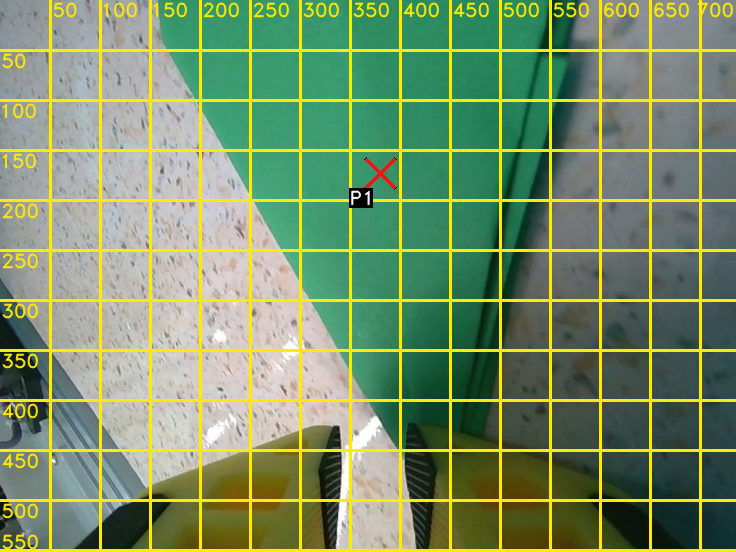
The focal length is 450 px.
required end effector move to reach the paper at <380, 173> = Right 0 cm, then up 5 cm, then forward 1 cm
